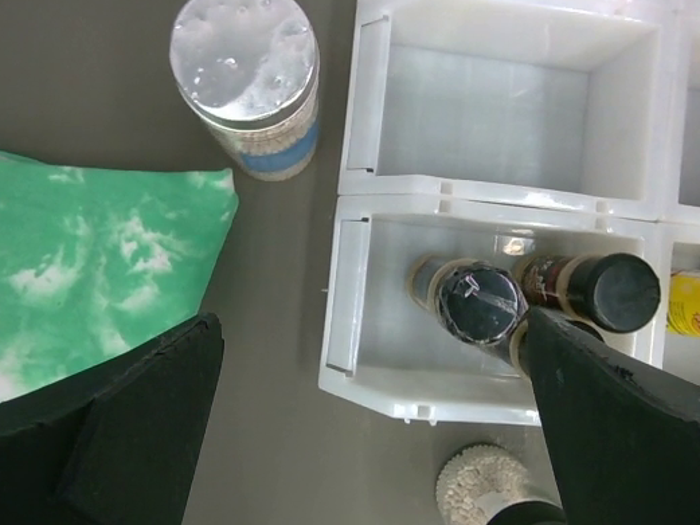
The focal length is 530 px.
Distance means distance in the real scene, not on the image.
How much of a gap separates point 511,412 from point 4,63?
1.233ft

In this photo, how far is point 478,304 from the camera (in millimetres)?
250

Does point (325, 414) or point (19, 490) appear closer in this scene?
point (19, 490)

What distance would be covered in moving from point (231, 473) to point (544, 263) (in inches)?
9.59

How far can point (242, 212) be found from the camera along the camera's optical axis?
0.349 meters

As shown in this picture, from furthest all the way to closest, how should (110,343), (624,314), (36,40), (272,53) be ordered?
1. (36,40)
2. (110,343)
3. (624,314)
4. (272,53)

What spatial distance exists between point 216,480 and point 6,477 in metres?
0.309

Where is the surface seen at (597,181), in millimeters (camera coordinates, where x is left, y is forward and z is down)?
(-165, 342, -54)

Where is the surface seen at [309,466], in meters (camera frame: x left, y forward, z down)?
(0.027, 0.353, 0.137)

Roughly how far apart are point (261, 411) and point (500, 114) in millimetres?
259

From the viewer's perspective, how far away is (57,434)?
0.075 m

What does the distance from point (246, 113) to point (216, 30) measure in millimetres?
34

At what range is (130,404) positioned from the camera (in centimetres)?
9.7

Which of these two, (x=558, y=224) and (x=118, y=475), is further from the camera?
(x=558, y=224)

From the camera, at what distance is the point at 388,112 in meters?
0.354

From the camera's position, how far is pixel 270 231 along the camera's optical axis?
35.1 cm

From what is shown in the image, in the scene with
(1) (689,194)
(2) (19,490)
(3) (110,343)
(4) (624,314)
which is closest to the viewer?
(2) (19,490)

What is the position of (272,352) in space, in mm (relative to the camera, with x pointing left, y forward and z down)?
(51, 351, 60)

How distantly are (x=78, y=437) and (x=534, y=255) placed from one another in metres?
0.316

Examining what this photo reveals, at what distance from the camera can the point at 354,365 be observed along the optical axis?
12.28 inches

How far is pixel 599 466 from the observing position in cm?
9.9

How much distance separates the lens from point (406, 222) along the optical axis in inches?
13.33

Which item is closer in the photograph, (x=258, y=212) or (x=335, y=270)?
(x=335, y=270)
